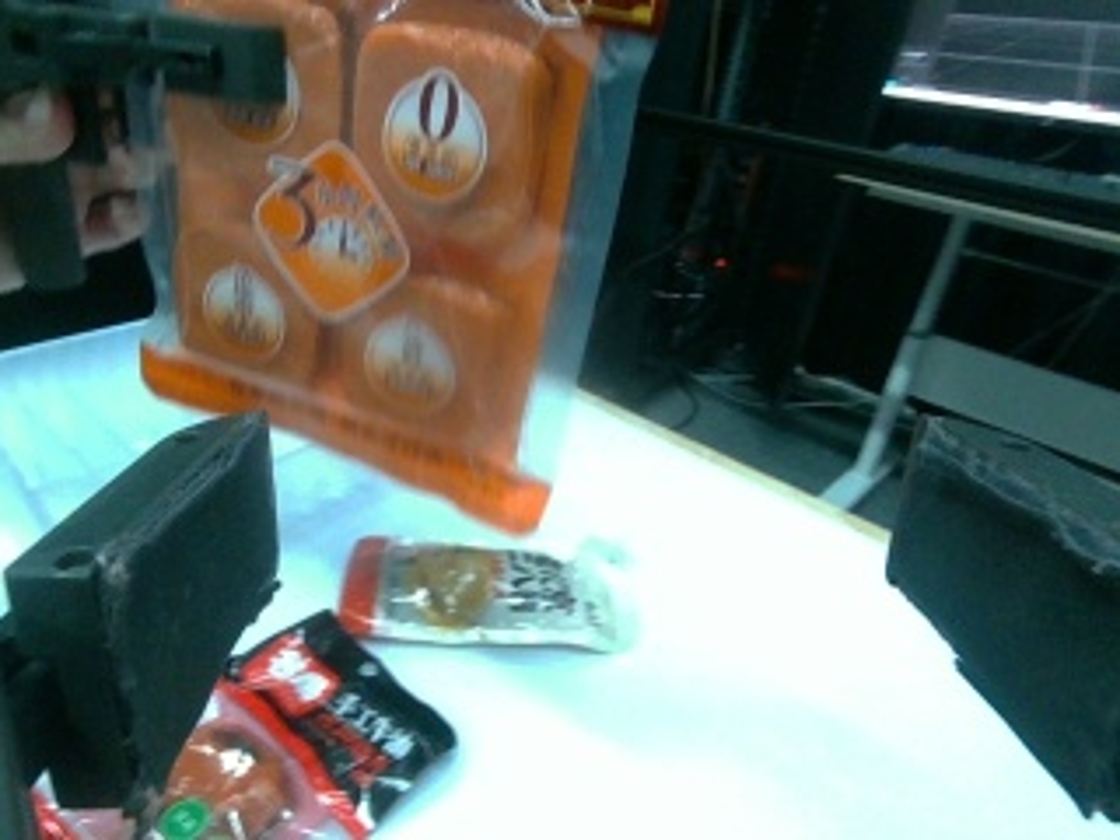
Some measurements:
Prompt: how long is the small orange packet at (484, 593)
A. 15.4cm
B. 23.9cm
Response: A.

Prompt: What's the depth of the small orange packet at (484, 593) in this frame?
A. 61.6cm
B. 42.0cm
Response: B.

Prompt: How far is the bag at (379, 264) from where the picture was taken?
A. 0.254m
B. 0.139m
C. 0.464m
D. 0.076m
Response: A.

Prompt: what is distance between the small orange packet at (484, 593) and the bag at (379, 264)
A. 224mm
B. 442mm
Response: A.

